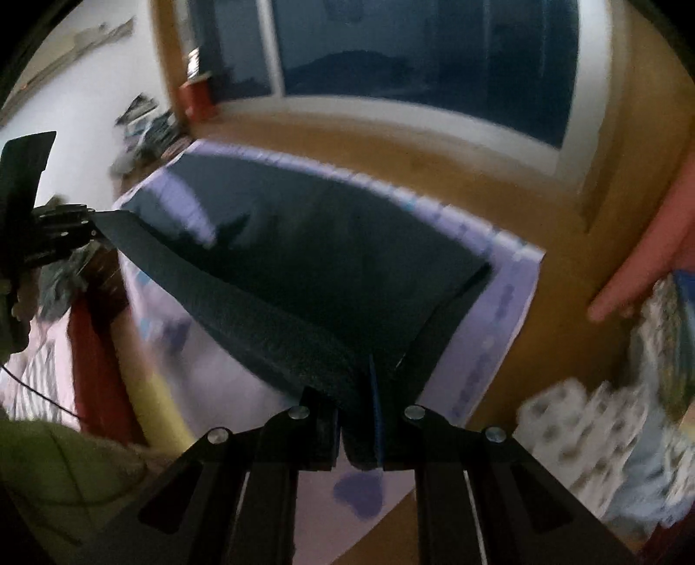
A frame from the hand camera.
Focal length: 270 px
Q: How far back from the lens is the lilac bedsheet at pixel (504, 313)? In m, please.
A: Roughly 0.255 meters
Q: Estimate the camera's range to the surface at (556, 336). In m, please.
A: Roughly 0.232 meters
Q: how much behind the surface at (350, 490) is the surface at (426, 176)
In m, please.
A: Roughly 0.183 meters
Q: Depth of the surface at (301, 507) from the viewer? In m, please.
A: Roughly 0.150 meters
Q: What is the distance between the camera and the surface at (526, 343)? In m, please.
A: Roughly 0.231 meters
